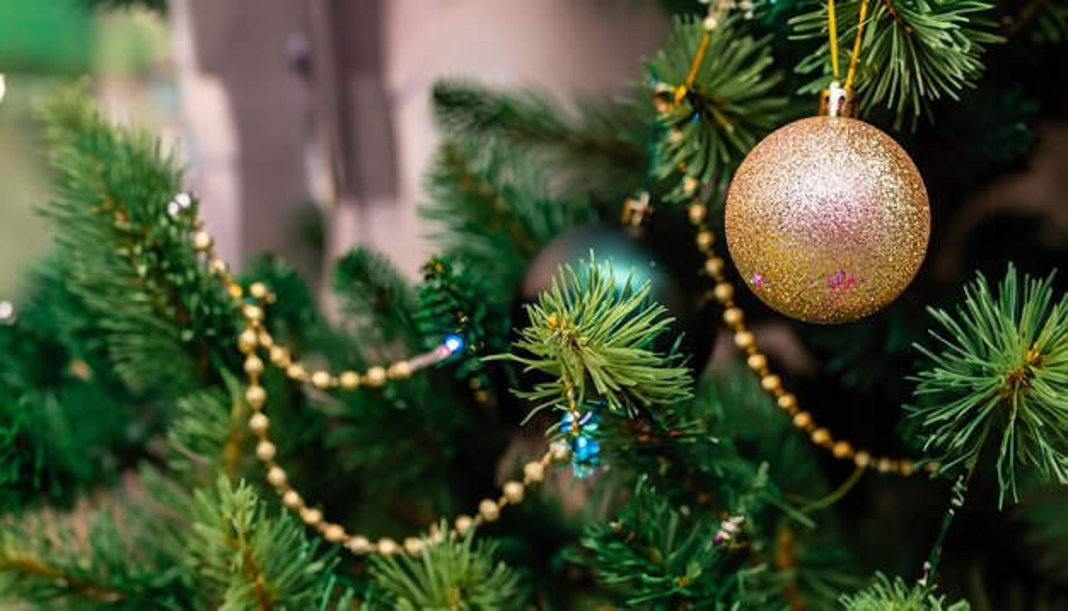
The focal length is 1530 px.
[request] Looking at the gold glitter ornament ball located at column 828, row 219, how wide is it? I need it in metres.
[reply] 0.069m
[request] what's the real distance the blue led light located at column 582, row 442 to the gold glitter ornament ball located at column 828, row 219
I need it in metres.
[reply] 0.123m
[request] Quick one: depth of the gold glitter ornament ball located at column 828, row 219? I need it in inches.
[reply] 19.8in
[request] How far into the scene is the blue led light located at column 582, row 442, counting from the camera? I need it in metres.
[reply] 0.556m
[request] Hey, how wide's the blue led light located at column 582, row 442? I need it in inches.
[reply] 0.4in
